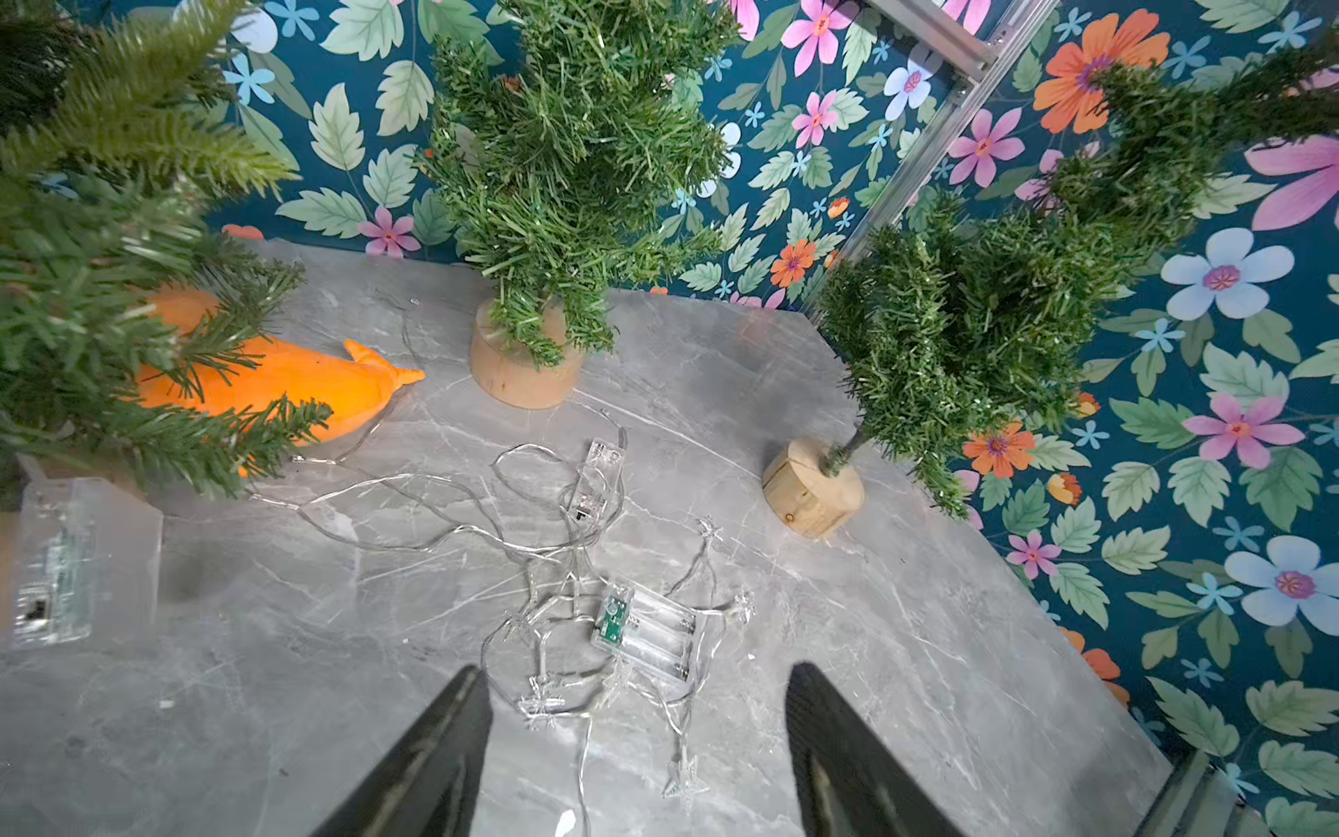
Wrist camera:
the lidless battery holder seen at (644, 626) measured length = 7.9 centimeters
the lidless battery holder seen at (644, 626) grip opening = 5.4 centimeters
estimated depth of the lidless battery holder seen at (644, 626) = 36.0 centimeters
